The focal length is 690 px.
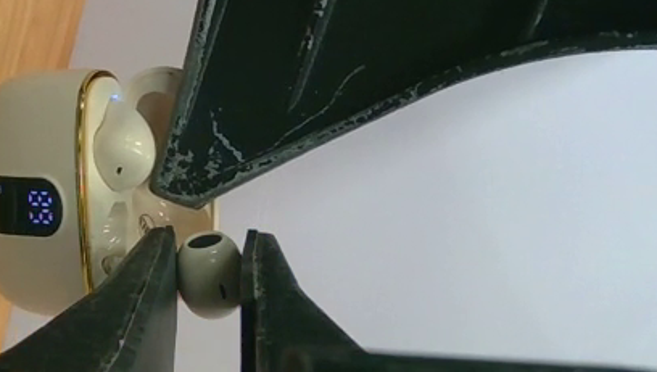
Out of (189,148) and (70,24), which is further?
(70,24)

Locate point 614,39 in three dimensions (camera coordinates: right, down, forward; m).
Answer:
(0.050, -0.026, 0.131)

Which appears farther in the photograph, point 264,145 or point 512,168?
point 512,168

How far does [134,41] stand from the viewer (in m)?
0.750

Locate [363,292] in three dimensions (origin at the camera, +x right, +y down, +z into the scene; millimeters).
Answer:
(30, 100, 666)

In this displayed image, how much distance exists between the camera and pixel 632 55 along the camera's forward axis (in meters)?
0.729

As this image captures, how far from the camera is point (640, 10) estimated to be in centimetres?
12.9

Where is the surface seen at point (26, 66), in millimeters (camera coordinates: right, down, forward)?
(-295, -117, 638)

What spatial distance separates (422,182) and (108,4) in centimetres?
40.4

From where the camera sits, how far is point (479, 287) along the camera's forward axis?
2.184 ft

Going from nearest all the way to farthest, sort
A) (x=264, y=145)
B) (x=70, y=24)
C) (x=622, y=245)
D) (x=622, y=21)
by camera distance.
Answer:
(x=622, y=21) → (x=264, y=145) → (x=622, y=245) → (x=70, y=24)

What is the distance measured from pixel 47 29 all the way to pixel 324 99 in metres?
0.616

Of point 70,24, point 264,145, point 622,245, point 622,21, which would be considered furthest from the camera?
point 70,24

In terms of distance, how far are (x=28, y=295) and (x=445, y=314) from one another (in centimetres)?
55.3

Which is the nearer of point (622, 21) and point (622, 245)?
point (622, 21)

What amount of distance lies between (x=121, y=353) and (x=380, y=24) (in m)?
0.084

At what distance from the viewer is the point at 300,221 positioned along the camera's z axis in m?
0.685

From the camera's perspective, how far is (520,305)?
0.661 meters

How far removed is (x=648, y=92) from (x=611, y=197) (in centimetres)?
11.5

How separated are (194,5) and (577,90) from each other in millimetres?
410

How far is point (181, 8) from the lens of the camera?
2.498 ft

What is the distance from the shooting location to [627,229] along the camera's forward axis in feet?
2.231

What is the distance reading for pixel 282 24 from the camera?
140mm
